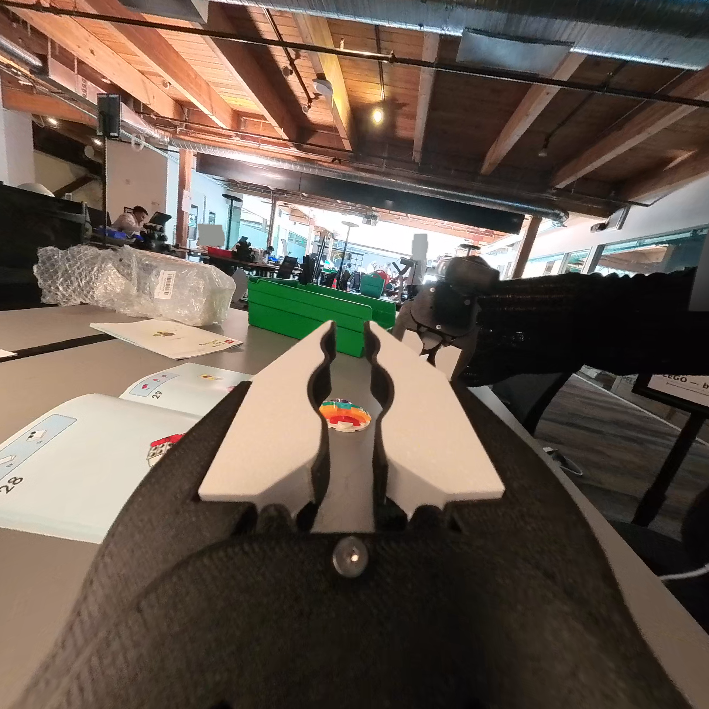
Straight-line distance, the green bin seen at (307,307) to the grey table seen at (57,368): 36.5 cm.
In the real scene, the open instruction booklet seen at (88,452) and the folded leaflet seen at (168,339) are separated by 29.7 cm, point to point.
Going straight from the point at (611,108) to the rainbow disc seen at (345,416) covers 542.2 cm.
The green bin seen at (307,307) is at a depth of 58.3 cm.
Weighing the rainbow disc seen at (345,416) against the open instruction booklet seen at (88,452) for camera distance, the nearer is the open instruction booklet.
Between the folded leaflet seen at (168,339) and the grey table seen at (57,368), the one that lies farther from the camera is the folded leaflet.
